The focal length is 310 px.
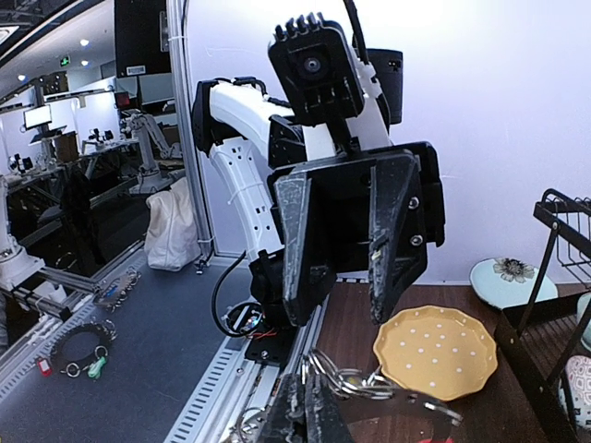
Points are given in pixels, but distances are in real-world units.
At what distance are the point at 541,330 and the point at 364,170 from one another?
0.507 metres

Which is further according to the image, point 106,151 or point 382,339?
point 106,151

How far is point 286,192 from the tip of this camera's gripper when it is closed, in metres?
0.091

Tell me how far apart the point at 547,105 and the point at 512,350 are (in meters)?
0.465

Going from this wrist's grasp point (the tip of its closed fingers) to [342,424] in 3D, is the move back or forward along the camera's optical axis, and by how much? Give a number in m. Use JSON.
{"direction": "back", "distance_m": 0.029}

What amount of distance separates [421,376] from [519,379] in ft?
0.491

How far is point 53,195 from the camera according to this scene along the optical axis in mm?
2595

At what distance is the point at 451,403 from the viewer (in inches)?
13.34

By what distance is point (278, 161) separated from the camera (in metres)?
0.307

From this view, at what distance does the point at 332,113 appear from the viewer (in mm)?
145

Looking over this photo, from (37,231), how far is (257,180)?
319.1 cm

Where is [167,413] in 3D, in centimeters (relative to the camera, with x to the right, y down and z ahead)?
(-18.4, 27.2, 35.3)

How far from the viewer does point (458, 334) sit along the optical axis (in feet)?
1.454

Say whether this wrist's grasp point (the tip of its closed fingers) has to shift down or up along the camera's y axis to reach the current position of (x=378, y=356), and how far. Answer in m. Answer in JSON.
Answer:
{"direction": "down", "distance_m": 0.146}

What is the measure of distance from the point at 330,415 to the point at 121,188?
13.998 ft

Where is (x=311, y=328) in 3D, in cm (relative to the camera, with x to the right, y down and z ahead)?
(2.0, 18.7, 51.4)

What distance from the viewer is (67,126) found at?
2.858m

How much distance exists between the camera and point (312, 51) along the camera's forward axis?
12.4cm

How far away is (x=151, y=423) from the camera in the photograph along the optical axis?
0.335 meters

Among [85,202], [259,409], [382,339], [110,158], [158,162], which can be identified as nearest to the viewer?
[259,409]

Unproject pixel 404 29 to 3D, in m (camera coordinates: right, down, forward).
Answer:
(0.192, -0.347, 0.479)

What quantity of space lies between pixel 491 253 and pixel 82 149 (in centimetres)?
380.3

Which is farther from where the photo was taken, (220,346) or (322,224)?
(220,346)

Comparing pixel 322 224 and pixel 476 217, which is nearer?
pixel 322 224

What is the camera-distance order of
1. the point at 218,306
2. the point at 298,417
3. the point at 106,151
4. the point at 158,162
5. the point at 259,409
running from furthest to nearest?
the point at 106,151
the point at 158,162
the point at 218,306
the point at 259,409
the point at 298,417

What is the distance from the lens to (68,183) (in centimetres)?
161.4

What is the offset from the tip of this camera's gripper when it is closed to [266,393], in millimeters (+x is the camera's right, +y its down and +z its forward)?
(-49, 192, 302)
